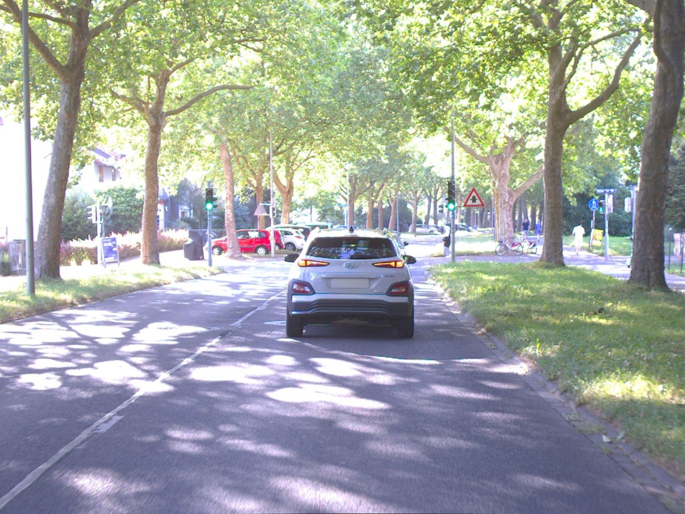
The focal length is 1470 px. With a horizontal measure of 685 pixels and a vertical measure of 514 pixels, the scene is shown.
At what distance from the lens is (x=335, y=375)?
15.5 meters

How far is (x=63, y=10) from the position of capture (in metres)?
43.2

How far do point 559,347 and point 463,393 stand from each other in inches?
145

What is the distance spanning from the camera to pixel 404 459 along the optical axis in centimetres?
979

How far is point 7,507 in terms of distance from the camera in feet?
26.3

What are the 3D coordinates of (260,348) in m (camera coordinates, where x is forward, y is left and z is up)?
(18.83, 1.05, -1.17)

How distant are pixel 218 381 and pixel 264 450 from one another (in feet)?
15.3

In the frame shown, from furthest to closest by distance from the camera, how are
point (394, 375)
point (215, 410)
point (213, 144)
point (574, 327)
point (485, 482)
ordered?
point (213, 144)
point (574, 327)
point (394, 375)
point (215, 410)
point (485, 482)

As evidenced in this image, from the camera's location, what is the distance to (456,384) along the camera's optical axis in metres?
14.6

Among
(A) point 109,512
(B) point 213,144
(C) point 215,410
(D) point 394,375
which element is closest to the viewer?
(A) point 109,512

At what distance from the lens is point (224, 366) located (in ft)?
53.6

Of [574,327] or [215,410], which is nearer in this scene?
[215,410]

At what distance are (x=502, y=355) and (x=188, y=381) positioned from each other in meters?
4.69

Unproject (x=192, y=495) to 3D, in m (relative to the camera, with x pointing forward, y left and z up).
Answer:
(8.52, 0.87, -1.37)

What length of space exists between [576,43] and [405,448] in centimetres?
3128

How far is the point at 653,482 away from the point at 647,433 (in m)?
1.37

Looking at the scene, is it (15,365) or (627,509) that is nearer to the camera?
(627,509)

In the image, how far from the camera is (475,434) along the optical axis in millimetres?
11082

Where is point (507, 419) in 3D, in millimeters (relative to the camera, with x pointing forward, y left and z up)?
(11863, -1339, -1308)

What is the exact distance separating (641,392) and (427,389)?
2.62 m

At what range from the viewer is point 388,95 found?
69964mm

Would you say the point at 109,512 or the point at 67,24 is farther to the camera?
the point at 67,24

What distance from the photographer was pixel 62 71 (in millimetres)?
42574
